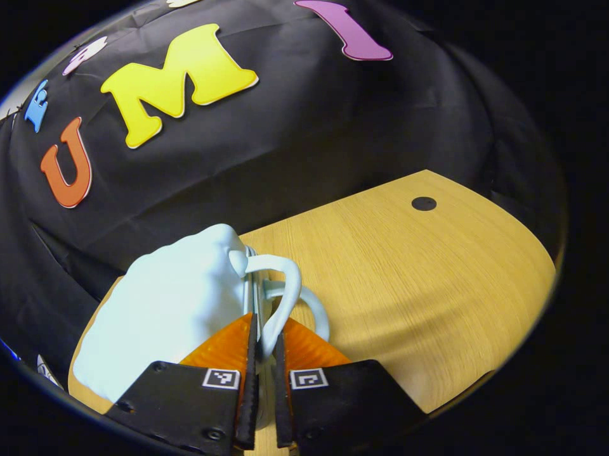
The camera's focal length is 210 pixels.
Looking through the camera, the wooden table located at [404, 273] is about 25.2 cm away.
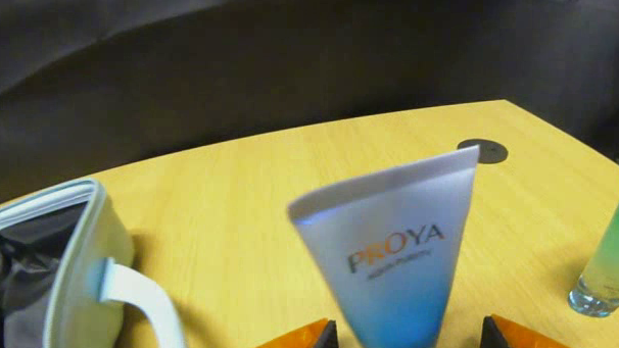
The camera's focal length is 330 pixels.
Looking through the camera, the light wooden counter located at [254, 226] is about 24.1 cm away.
